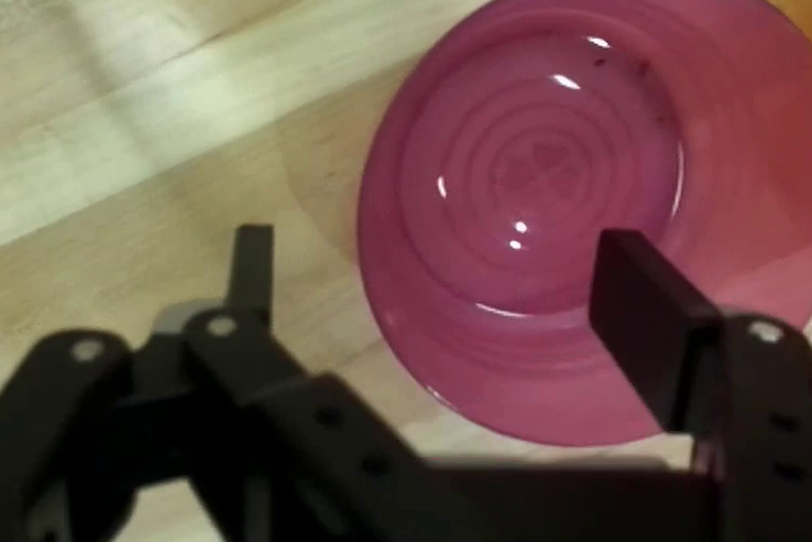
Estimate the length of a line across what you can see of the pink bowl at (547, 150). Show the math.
Real size ≈ 14.3 cm
Edge pixels: (390, 350), (810, 44)
Size in pixels = √((810 − 390)² + (350 − 44)²) = 520 px
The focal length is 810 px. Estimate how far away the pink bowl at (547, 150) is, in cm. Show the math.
Distance = focal length × real size ÷ size in pixels = 810 × 14.3 ÷ 520 = 22.3 cm
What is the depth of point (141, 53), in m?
0.223
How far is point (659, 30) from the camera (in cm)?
21.8
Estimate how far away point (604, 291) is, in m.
0.162
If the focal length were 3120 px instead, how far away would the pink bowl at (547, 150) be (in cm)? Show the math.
Distance = focal length × real size ÷ size in pixels = 3120 × 14.3 ÷ 520 = 85.8 cm
